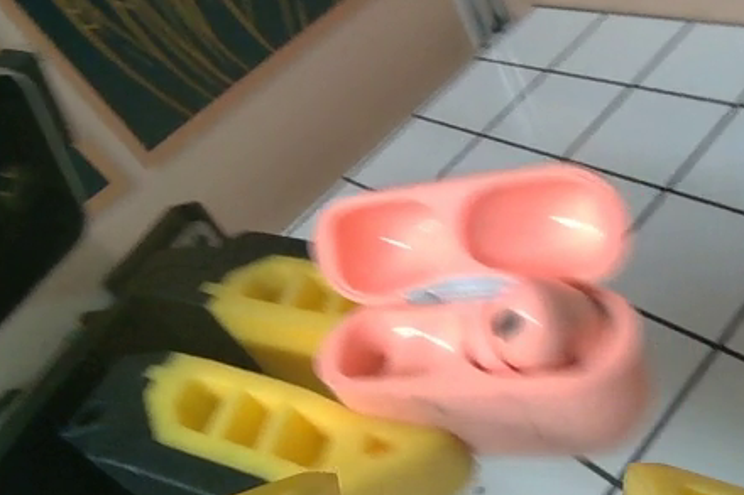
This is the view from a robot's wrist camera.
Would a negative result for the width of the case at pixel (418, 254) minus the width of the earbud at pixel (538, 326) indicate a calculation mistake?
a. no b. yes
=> b. yes
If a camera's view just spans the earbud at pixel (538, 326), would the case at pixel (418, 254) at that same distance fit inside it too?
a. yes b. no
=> b. no
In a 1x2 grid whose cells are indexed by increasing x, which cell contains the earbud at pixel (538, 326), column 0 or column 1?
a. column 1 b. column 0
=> a. column 1
